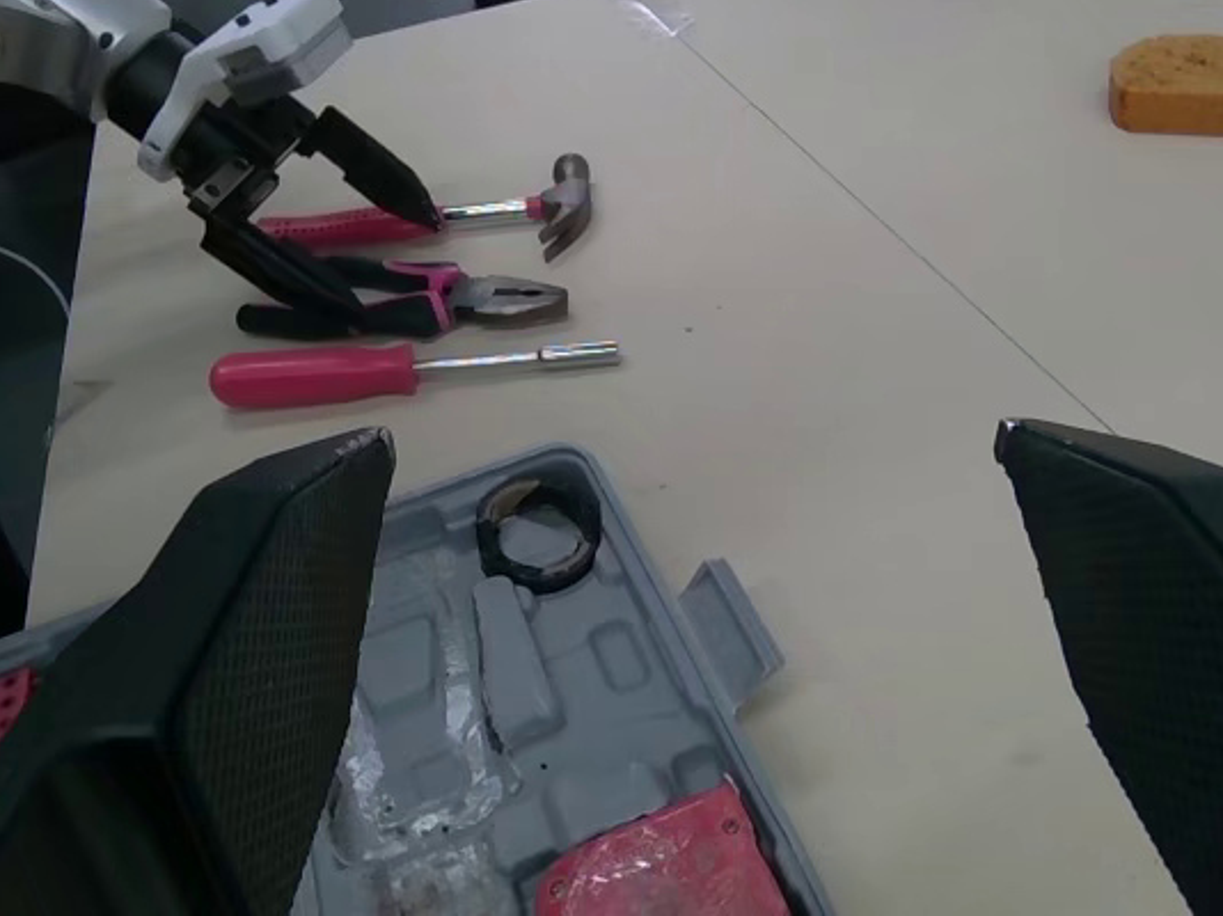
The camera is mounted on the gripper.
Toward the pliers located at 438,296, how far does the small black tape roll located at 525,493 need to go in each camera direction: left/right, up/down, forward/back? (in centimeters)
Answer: 4.8 cm left, 7.8 cm up and 8.6 cm forward
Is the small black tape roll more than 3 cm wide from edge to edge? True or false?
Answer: True
